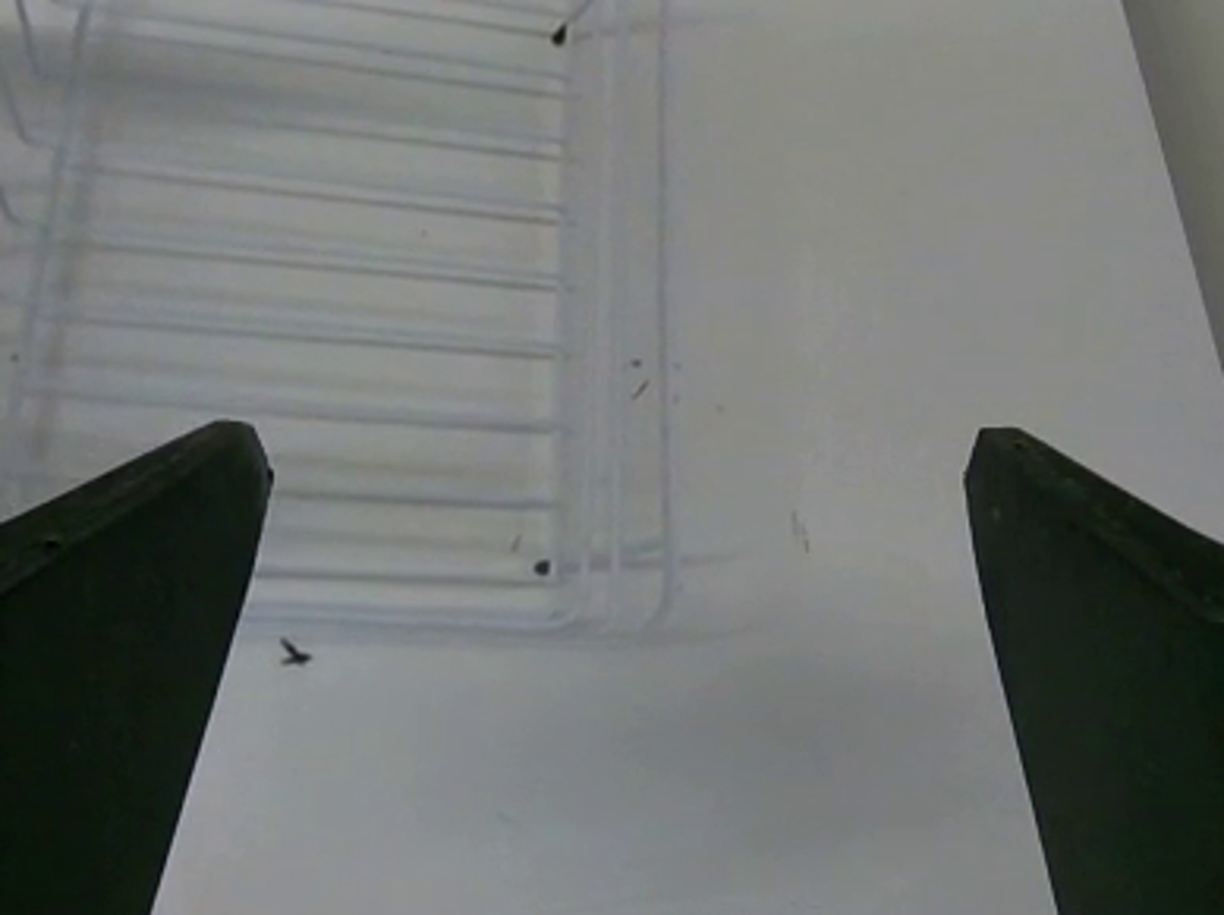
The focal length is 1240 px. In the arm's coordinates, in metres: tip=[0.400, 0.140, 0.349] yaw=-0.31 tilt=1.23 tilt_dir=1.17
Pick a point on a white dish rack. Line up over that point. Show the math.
White dish rack: pixel (83, 130)
Spot straight below the gripper: (431, 647)
Offset right in the image ≈ -0.149 m
Offset up in the image ≈ 0.190 m
Image right, in the arm's axes = (cos(yaw), sin(yaw)) = (cos(-0.31), sin(-0.31)) = (0.952, -0.305)
Image up, in the arm's axes = (-sin(yaw), cos(yaw)) = (0.305, 0.952)
Move = offset right * image right + offset up * image up = -0.149 * (0.952, -0.305) + 0.190 * (0.305, 0.952) = (-0.084, 0.226) m
New position = tip + move = (0.400, 0.140) + (-0.084, 0.226) = (0.316, 0.366) m
Distance to move = sqrt((-0.084)^2 + 0.226^2) = 0.241 m
Already lined up (within 0.02 m)? 0.241 >= 0.02, so no
